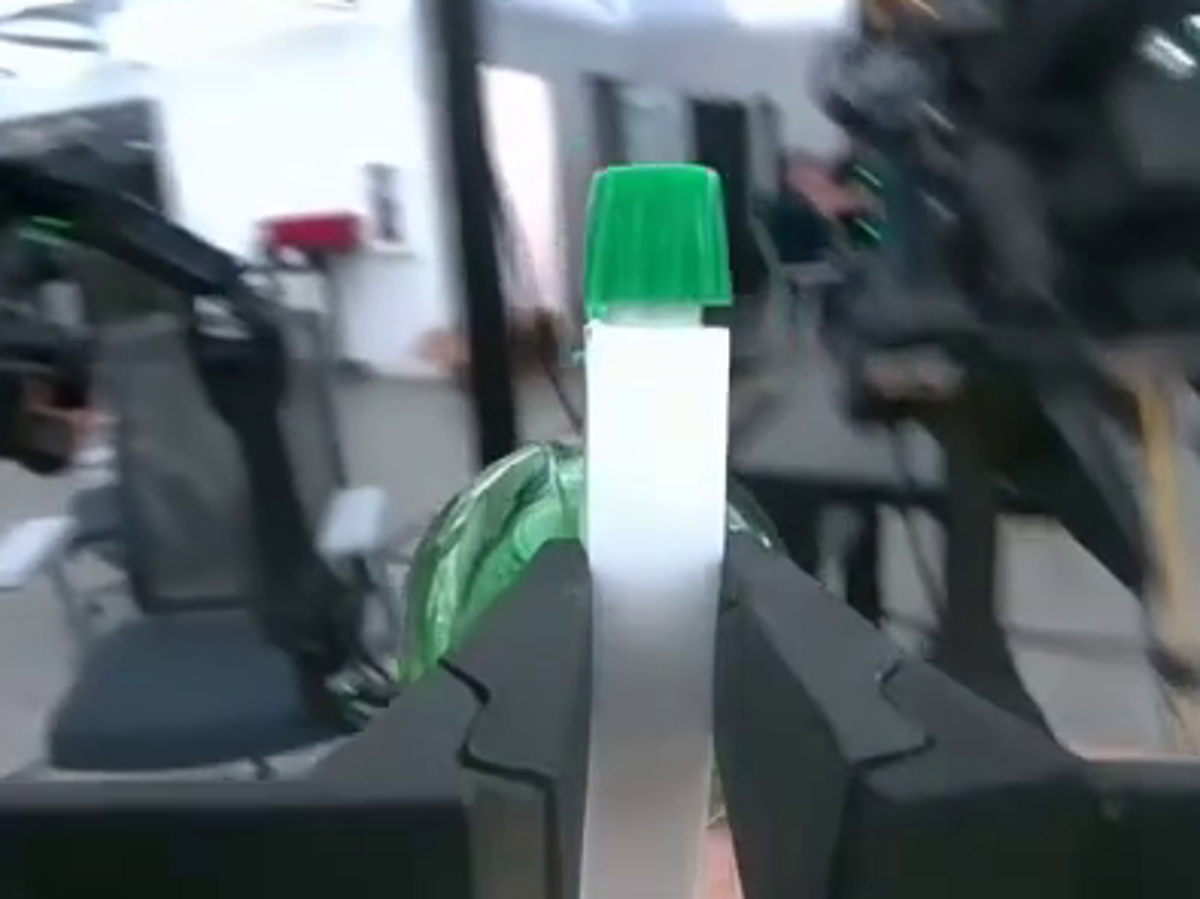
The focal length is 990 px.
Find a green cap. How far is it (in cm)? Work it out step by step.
Pixel: (657, 226)
Edges: (649, 164), (660, 306)
Size in the image = sqrt((660 - 649)^2 + (306 - 164)^2) = 142 px
Real size ≈ 1.5 cm
Distance = focal length * real size / size in the image = 990 * 1.5 / 142 = 10.5 cm
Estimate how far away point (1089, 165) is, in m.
0.320
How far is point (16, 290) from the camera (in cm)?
61.7
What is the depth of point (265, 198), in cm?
576.4
